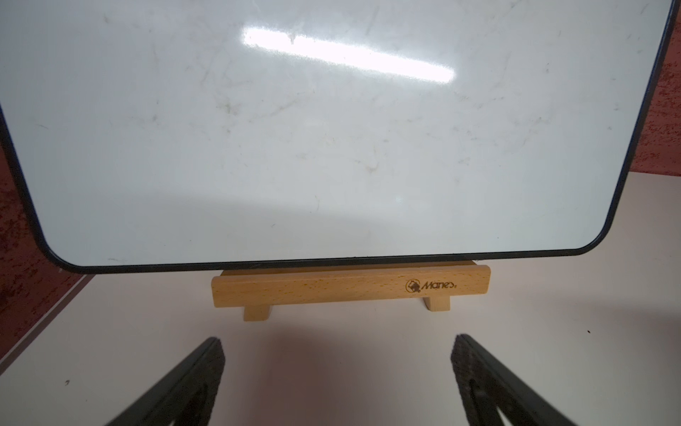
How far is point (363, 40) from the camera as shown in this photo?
5.56 inches

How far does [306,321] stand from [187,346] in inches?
3.56

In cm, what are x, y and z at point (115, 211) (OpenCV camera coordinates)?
(-14.5, 0.0, 15.5)

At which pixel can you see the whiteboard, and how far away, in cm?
[331, 129], 15.3 cm

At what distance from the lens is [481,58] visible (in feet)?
0.490

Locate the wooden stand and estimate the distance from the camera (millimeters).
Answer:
[350, 285], 163 millimeters

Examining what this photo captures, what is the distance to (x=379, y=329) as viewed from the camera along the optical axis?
0.195 meters

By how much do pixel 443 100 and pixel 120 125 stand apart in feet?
0.654

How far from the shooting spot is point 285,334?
18.9 cm

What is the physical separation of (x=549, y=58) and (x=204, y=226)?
24.8 cm

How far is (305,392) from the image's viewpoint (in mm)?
164

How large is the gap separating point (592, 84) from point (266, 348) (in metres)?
0.287

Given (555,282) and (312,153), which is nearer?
(312,153)

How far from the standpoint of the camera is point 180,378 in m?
0.072

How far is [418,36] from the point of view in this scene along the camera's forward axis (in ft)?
0.470

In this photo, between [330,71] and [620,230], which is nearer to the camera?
[330,71]

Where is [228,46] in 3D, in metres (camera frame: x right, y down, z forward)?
(-0.063, -0.088, 0.136)

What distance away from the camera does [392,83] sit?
5.86 inches

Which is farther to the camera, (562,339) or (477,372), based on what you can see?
(562,339)
